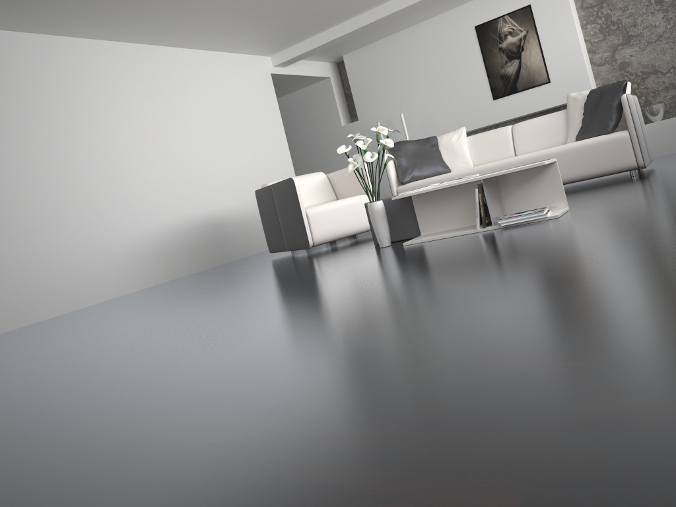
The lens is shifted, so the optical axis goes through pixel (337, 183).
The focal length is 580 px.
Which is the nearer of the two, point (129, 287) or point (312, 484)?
point (312, 484)

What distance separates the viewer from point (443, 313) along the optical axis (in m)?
1.62

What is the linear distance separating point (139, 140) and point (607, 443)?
5.74m

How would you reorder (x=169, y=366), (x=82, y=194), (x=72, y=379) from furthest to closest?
(x=82, y=194)
(x=72, y=379)
(x=169, y=366)

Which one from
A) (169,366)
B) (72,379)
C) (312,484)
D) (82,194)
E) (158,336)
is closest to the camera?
(312,484)

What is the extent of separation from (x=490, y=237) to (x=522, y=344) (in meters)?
1.91

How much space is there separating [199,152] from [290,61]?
6.79 ft

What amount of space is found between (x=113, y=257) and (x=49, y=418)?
410cm

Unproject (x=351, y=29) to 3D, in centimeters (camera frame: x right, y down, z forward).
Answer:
(17, -189, 713)

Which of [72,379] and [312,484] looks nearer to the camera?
[312,484]

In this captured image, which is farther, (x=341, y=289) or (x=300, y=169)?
(x=300, y=169)

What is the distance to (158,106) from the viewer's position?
20.3 ft

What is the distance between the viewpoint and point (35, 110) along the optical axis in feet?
16.7

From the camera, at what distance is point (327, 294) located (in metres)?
2.49

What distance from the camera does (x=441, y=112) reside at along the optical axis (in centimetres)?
801

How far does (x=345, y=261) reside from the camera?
3640 mm

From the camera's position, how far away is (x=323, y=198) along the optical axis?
218 inches

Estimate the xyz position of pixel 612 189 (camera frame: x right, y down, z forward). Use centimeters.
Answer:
(190, 4, 401)

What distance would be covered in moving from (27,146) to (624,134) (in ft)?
16.2

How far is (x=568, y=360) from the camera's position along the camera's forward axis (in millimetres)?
1039

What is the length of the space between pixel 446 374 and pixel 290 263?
132 inches

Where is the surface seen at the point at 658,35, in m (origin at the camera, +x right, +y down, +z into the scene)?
(3.69, -1.71, 6.69)

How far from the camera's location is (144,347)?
7.45ft
